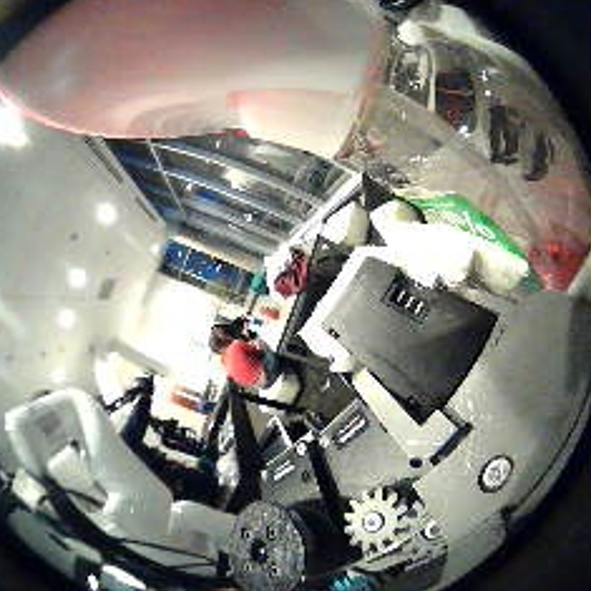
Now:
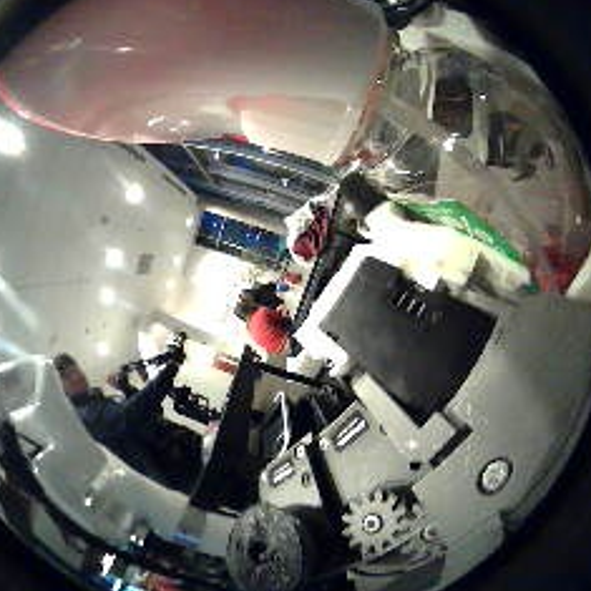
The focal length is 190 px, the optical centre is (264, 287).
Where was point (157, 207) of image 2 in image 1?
[126, 230]
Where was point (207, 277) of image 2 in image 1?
[167, 308]
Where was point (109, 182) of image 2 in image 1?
[83, 199]
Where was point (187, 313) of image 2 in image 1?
[144, 343]
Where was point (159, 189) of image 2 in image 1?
[130, 212]
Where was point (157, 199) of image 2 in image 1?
[127, 222]
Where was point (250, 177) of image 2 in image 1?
[216, 210]
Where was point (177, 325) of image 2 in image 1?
[133, 356]
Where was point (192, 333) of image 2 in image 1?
[150, 365]
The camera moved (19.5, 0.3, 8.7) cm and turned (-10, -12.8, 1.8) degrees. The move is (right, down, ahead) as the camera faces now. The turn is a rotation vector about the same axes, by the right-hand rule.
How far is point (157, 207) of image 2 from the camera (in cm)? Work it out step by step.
Match in image 1: (126, 230)
Lens distortion: too large to triangulate
Depth ≈ 439.7 cm
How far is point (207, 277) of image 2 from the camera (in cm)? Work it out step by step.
Match in image 1: (167, 308)
Lens distortion: too large to triangulate
Depth ≈ 650.0 cm
